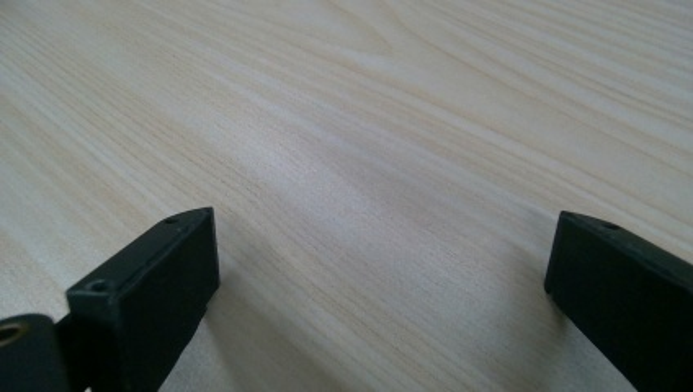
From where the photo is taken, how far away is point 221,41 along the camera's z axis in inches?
5.65

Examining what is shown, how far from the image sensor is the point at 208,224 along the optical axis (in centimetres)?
7.7

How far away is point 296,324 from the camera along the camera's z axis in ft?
0.313

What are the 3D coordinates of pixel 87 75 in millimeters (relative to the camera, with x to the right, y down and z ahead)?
(-99, -46, 135)

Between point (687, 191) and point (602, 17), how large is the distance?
3.33 inches

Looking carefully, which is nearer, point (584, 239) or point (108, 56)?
point (584, 239)

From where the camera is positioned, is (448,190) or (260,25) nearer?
(448,190)

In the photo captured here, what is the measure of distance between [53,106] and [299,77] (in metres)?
0.091

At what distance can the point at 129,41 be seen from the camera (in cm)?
14.4

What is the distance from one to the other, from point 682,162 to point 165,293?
0.158 metres

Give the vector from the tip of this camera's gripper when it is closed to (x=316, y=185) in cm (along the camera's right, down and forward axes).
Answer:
(-1.8, -1.0, 0.2)

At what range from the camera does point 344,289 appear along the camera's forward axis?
99mm

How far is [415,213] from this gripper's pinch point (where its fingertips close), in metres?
0.013

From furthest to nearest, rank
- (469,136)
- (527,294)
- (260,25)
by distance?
1. (260,25)
2. (469,136)
3. (527,294)

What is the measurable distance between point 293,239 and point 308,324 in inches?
0.97

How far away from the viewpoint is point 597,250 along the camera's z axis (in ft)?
0.233

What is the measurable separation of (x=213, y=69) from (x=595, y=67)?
5.89 inches

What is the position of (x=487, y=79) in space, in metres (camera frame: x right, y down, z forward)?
(0.054, -0.045, 0.136)

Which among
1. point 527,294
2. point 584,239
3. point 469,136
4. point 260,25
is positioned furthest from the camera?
point 260,25

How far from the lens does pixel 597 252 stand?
7.1 centimetres

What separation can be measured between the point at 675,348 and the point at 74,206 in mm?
150

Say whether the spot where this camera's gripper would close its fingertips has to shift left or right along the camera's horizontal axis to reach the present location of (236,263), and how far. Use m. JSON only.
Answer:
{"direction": "left", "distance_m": 0.041}

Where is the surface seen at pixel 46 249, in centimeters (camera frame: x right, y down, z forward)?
(-8.9, 1.6, 10.4)

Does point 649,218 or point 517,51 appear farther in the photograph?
point 517,51

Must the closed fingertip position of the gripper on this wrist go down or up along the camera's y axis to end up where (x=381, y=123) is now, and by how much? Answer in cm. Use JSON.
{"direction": "up", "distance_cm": 3.2}

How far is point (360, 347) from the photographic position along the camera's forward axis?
0.305 feet

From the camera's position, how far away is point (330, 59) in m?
0.139
